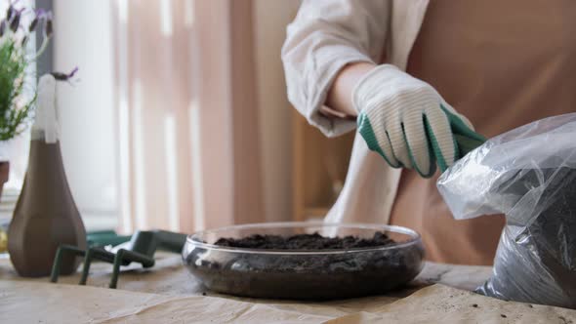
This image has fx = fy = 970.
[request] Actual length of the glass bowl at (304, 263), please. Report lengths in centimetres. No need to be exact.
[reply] 23 centimetres
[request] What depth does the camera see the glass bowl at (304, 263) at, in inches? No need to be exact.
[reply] 37 inches
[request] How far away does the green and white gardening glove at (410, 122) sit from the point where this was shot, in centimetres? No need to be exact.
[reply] 107 centimetres
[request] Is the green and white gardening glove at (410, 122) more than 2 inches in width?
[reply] Yes
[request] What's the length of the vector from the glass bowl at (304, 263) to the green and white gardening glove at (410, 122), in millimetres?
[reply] 228 millimetres
